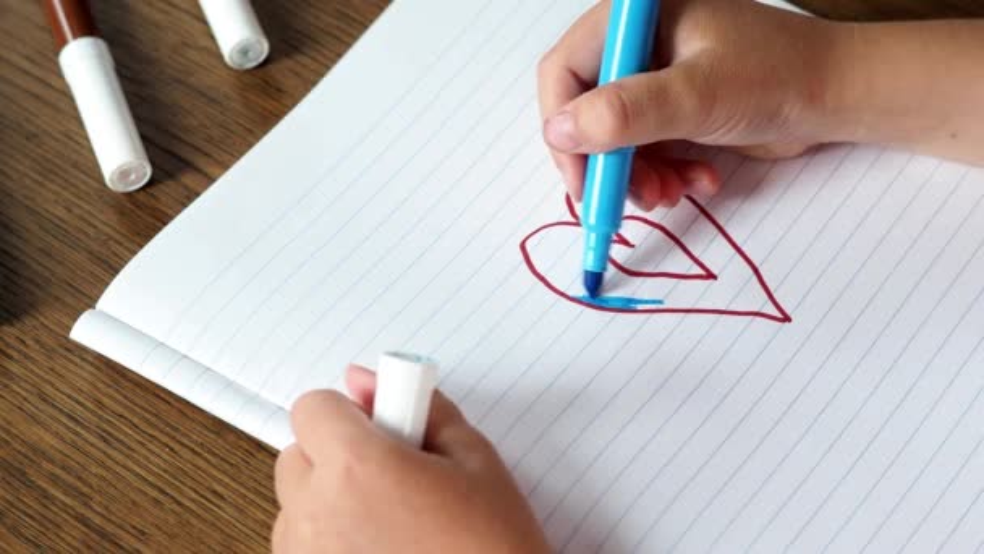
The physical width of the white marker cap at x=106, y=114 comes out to 12 mm.
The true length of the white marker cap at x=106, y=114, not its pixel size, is 39 mm.
